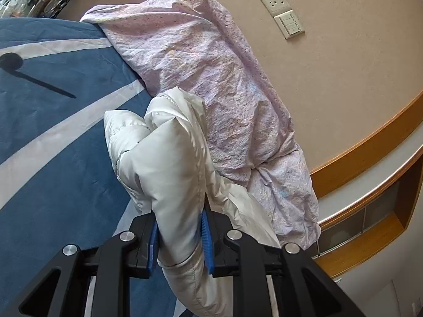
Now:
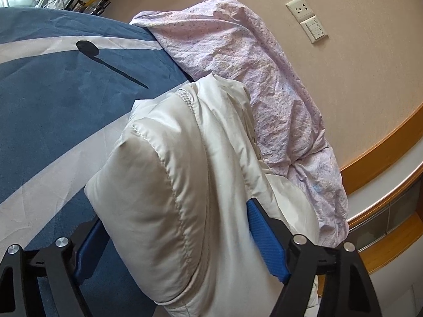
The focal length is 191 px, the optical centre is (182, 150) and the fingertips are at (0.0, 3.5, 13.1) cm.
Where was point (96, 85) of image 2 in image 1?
[10, 106]
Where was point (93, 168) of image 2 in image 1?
out of view
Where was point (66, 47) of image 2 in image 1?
out of view
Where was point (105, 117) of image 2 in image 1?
[12, 145]
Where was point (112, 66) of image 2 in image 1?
[35, 78]
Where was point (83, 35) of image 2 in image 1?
[10, 45]
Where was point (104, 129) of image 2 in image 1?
[10, 159]
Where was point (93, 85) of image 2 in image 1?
[5, 107]
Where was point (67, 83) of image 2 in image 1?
out of view
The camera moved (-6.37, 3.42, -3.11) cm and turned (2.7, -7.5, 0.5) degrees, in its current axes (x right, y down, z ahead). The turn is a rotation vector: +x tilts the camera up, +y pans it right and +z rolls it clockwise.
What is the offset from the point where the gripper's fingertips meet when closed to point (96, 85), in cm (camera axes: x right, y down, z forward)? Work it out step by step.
Match in image 1: (10, 106)
Lens distortion: too large to triangulate
Depth by eye ≈ 18.4 cm
Right of the camera ≈ -9.3 cm
Down from the camera ≈ -7.1 cm
From the fingertips = (right, down, depth) - fingertips = (-9.3, -7.1, 18.4) - (0.0, 3.5, 13.1) = (-9.3, -10.6, 5.3) cm
Between the fingers? no
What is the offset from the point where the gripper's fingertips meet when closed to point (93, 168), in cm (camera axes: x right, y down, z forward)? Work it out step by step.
Match in image 1: out of view, so can't triangulate
Depth by eye ≈ 13.9 cm
Right of the camera ≈ -7.0 cm
Down from the camera ≈ 1.4 cm
From the fingertips = (right, down, depth) - fingertips = (-7.0, 1.4, 13.9) - (0.0, 3.5, 13.1) = (-7.0, -2.1, 0.8) cm
Between the fingers? no
